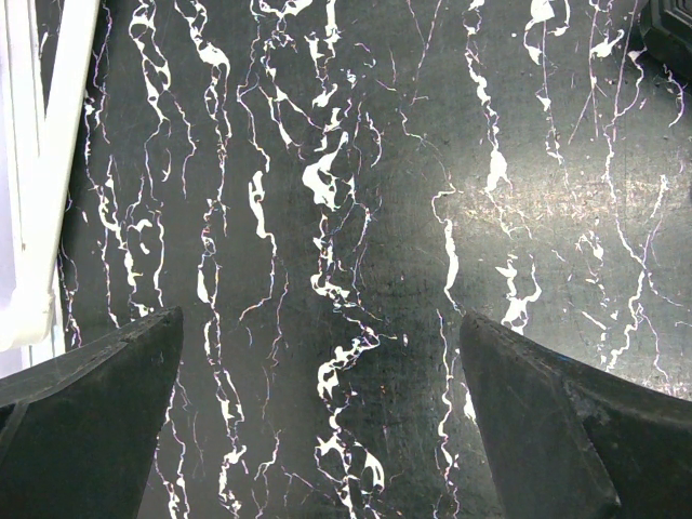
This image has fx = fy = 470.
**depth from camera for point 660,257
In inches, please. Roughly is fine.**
12 inches

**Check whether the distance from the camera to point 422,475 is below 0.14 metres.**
no

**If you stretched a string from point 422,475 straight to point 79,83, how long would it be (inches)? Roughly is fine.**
17 inches

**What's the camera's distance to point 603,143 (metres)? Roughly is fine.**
0.31 metres

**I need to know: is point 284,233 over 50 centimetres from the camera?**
no

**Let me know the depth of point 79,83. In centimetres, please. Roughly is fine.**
39 centimetres

